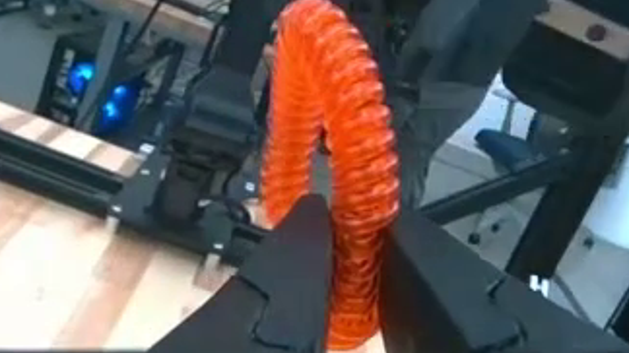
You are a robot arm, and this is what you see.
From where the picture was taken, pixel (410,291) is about 3 in away.
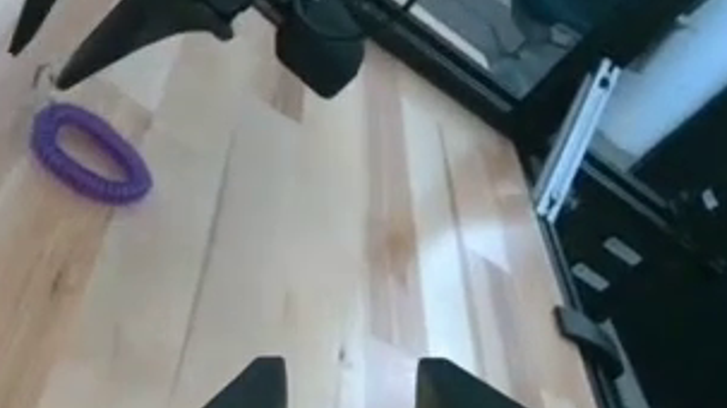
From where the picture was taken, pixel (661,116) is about 136 in away.
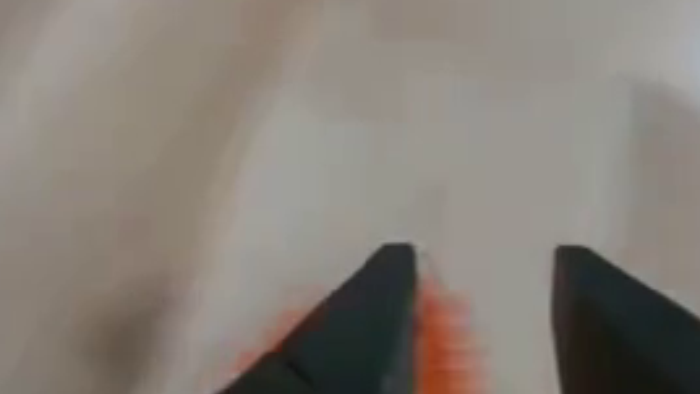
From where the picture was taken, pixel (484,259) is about 7 in away.
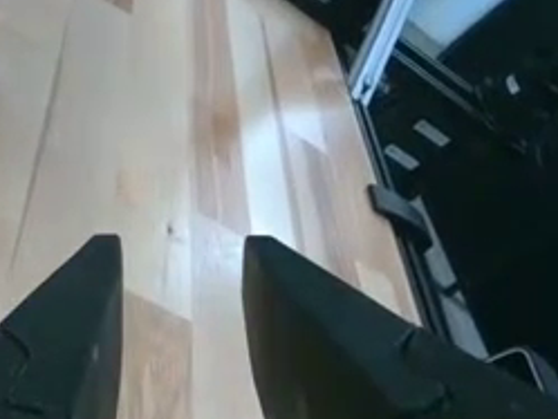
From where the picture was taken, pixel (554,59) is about 33 in away.
